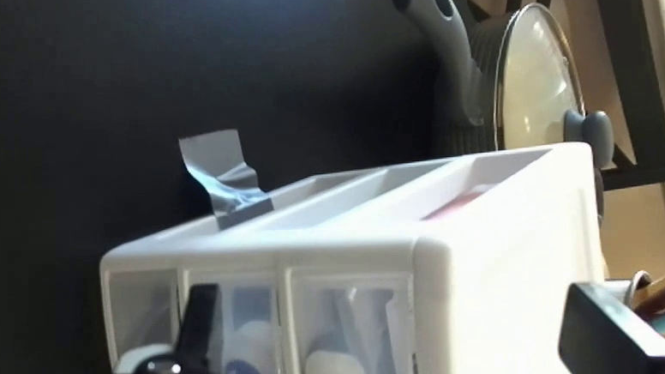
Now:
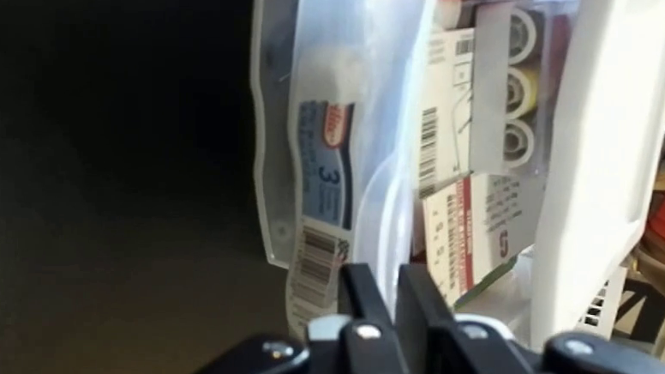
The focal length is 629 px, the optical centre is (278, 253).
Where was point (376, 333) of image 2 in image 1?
moved
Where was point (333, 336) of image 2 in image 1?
moved
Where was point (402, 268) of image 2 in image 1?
moved
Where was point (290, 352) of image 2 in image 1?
on the gripper
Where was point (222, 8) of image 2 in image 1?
[61, 324]
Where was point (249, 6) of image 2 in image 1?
[99, 308]
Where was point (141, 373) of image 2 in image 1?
out of view
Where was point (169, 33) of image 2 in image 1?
out of view
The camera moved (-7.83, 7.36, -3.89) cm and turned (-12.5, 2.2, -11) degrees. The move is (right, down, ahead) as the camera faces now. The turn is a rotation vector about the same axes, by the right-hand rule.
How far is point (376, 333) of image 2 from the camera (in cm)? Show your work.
Match in image 1: it moved, so can't triangulate
Depth by eye ≈ 12.9 cm
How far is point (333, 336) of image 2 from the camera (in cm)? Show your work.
Match in image 1: it moved, so can't triangulate
Depth by eye ≈ 13.9 cm
